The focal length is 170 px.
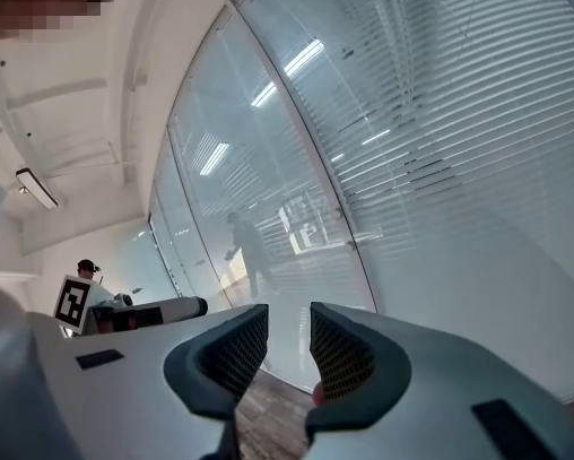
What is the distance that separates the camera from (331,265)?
590mm

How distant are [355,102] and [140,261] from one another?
4644mm

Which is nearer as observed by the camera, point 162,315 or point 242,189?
point 162,315

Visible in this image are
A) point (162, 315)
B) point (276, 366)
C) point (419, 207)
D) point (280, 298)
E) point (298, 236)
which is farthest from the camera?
point (276, 366)

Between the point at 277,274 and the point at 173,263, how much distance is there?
8.059ft

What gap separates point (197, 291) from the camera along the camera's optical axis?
6.296 feet

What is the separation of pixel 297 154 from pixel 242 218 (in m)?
0.450

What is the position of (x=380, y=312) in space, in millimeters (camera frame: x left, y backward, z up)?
(-319, -518, -287)

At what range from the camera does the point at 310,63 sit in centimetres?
40.6

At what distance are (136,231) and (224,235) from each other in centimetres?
387.2

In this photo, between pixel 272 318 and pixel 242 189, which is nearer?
pixel 242 189

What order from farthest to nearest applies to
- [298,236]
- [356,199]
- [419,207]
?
[298,236] > [356,199] > [419,207]

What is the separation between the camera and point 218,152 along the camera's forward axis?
81.9 centimetres

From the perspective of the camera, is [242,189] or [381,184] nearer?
[381,184]

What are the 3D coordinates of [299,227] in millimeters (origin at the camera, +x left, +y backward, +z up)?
(-48, -631, 8)

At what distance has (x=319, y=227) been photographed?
1.893ft

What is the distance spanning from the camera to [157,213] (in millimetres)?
2300

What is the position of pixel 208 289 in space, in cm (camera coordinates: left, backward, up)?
(78.2, -158.6, -60.5)

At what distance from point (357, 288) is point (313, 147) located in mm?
483

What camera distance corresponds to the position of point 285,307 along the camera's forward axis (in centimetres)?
84.7

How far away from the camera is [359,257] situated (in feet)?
1.659

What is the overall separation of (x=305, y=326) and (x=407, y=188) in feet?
2.439

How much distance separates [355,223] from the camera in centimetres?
49.8
